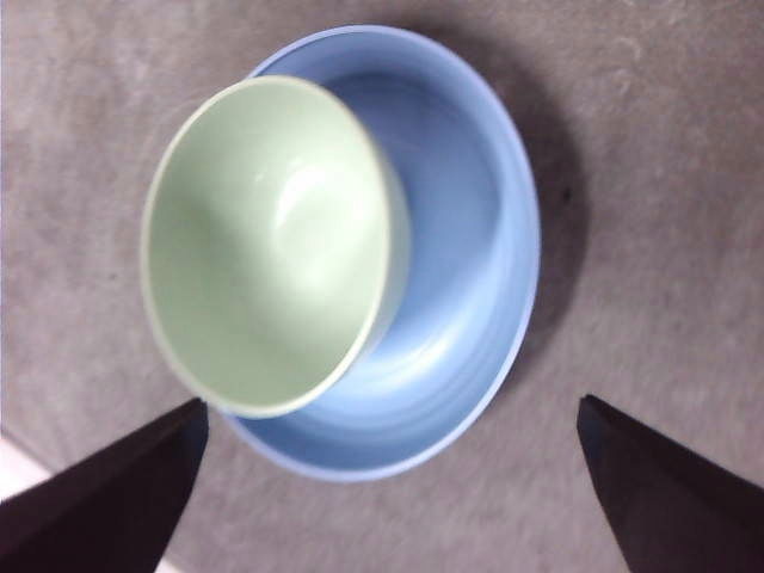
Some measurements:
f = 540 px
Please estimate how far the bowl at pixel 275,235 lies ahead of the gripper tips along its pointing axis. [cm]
17.3 centimeters
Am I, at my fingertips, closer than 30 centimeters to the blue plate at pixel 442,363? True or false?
true
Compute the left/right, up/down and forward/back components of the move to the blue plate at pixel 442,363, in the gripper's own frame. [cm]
right by 2.2 centimeters, then down by 4.8 centimeters, then forward by 10.7 centimeters
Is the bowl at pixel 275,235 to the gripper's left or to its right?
left
